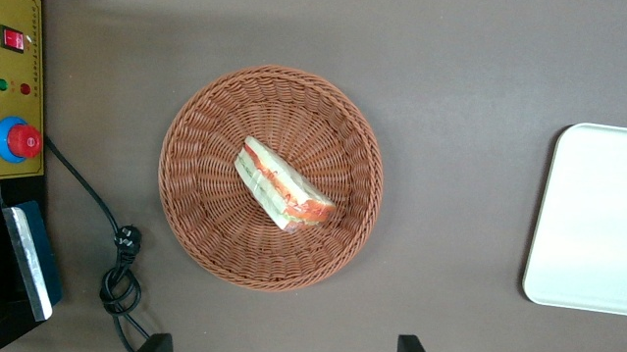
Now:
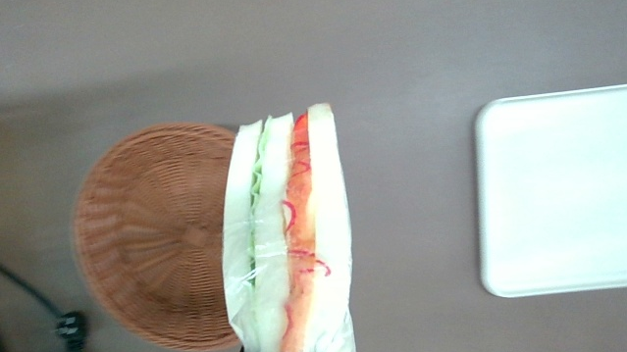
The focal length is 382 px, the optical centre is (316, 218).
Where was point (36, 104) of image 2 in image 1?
[151, 17]
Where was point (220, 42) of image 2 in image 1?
[344, 4]
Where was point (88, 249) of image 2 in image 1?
[170, 168]
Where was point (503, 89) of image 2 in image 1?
[587, 115]
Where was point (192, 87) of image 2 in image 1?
[306, 40]
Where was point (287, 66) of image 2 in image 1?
[401, 43]
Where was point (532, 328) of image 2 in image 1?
[550, 338]
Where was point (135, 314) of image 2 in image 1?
[199, 240]
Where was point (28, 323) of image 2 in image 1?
[84, 226]
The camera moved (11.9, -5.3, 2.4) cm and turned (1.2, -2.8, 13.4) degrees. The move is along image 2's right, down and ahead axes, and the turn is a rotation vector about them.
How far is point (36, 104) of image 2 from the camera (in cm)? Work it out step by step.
In image 1: (151, 17)
Lens distortion: small
With the camera's turn undone = (151, 17) rotated by (-1.2, 2.8, -13.4) degrees = (135, 71)
Parallax in x = 135 - 36 = 99 px
Pixels from centre = 135 - 316 = -181 px
Depth = (focal length · move right - pixels from centre · move ahead) / parallax = (382 · 11.9 - (-181) · 2.4) / 99 = (4545.8 - (-434.4)) / 99 = 4980.2 / 99 = 50.3 cm
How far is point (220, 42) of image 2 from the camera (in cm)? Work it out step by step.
In image 1: (344, 4)
Lens distortion: small
With the camera's turn undone = (344, 4) rotated by (-1.2, 2.8, -13.4) degrees = (313, 11)
Parallax in x = 313 - 220 = 93 px
Pixels from centre = 313 - 316 = -3 px
Depth = (focal length · move right - pixels from centre · move ahead) / parallax = (382 · 11.9 - (-3) · 2.4) / 93 = (4545.8 - (-7.2)) / 93 = 4553 / 93 = 49.0 cm
